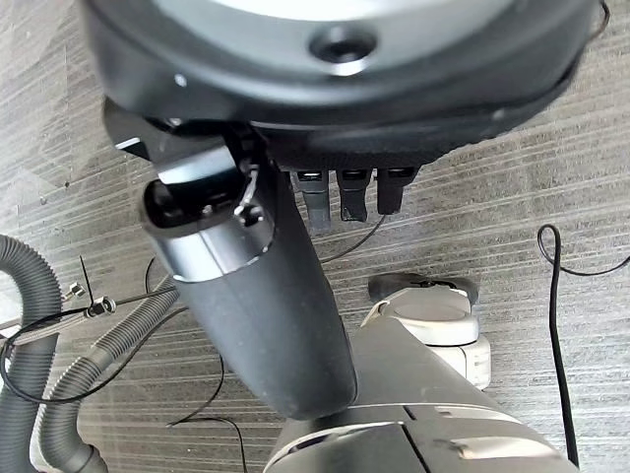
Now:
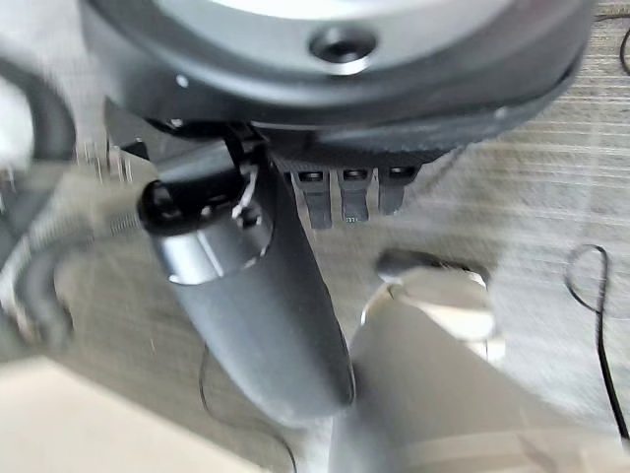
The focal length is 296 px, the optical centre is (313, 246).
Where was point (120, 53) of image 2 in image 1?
on the gripper
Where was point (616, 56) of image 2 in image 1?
hidden
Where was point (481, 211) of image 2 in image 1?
[428, 217]
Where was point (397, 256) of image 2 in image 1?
[372, 281]
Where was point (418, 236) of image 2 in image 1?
[384, 256]
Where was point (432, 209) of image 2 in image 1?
[386, 229]
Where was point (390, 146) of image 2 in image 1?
on the gripper
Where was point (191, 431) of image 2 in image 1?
out of view
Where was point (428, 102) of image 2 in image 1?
on the gripper
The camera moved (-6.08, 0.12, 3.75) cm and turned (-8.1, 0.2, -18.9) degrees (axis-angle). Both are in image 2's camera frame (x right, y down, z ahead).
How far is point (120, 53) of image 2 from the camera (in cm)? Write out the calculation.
Match in image 1: it moves with the camera, so can't triangulate
Estimated depth ≈ 4.5 cm
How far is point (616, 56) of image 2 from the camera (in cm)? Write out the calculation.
Match in image 1: hidden, so can't triangulate
Estimated depth ≈ 47.0 cm
